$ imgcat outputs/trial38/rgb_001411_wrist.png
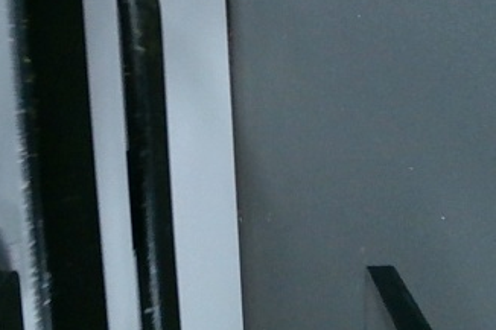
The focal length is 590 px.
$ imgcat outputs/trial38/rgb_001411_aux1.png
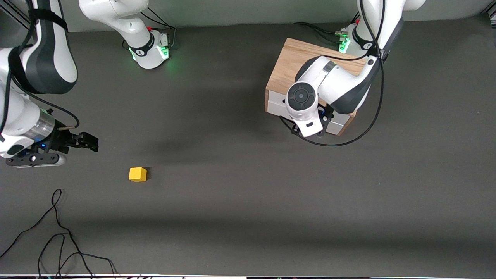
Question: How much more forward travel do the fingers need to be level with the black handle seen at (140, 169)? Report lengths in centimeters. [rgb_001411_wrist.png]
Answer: 0.8

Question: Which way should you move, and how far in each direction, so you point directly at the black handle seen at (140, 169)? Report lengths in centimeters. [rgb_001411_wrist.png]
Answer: left by 1.6, up by 3.7

